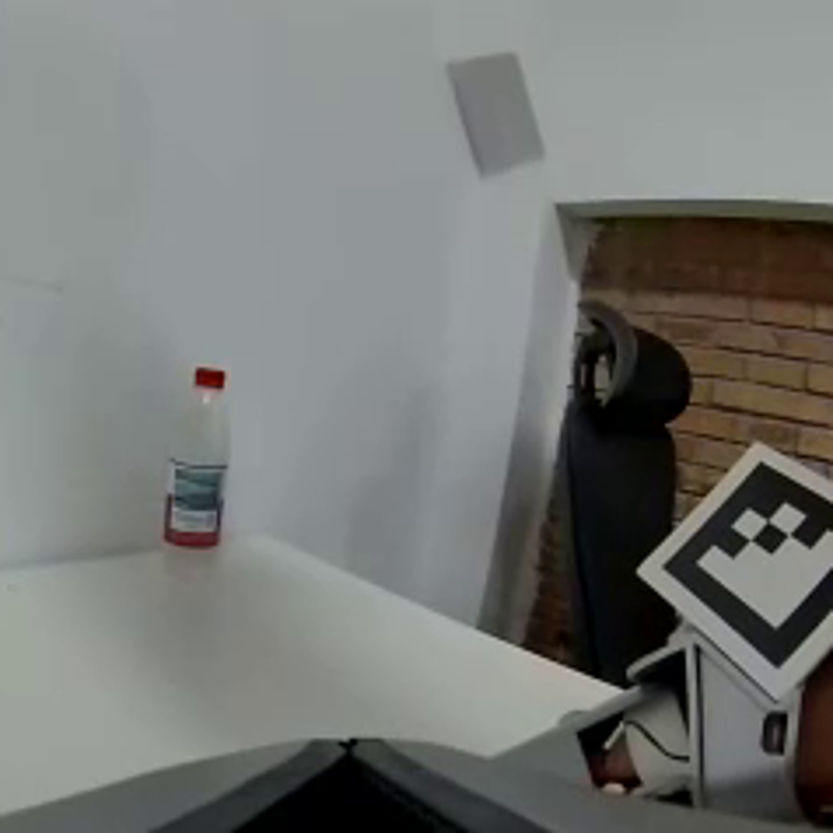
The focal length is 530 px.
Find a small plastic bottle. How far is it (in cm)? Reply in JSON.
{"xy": [197, 453], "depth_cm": 55.5}
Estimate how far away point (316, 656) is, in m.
0.47
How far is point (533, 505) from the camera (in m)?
1.20
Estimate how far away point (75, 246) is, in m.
0.51
